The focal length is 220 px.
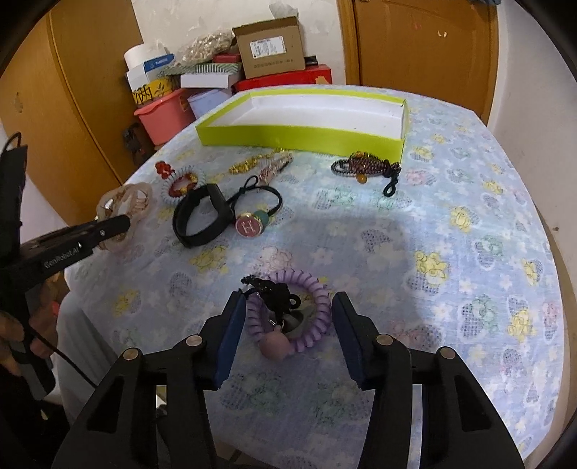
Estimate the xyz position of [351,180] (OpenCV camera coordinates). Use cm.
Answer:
(5.9, -5.6, 19.2)

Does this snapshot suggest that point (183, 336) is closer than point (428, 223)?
Yes

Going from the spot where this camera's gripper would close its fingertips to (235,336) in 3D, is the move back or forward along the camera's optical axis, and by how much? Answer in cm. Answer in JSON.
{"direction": "back", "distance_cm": 4.3}

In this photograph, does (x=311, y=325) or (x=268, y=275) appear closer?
(x=311, y=325)

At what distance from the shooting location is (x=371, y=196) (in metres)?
0.18

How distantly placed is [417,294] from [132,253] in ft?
0.81

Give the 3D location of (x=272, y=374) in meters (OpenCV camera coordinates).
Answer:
(-0.008, 0.074, 0.108)

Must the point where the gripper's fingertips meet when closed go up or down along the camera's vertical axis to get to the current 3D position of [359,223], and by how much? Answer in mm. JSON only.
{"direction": "up", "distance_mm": 50}

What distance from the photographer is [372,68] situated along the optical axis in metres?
0.72

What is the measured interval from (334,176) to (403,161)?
8.3 cm

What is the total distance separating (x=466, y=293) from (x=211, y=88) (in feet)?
3.12

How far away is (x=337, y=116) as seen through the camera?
0.28 meters

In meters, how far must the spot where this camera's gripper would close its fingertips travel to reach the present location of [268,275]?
0.02

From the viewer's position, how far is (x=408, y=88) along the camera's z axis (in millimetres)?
764

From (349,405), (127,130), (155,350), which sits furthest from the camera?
(127,130)

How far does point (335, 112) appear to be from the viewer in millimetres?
293

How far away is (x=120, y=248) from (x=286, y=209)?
0.18 metres

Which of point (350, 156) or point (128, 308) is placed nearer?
point (128, 308)

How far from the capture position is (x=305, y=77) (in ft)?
2.31

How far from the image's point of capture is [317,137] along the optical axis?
218 mm

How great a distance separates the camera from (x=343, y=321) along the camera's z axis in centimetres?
9.0

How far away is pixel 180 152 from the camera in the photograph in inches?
11.96

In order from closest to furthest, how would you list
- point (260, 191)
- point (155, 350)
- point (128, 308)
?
point (155, 350) → point (128, 308) → point (260, 191)

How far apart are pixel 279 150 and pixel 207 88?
0.72 meters

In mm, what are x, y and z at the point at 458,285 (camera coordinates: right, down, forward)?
(117, 30, 116)

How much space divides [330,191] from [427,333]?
137mm

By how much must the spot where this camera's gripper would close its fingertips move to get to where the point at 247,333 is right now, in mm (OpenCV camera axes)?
(-25, 19, -5)
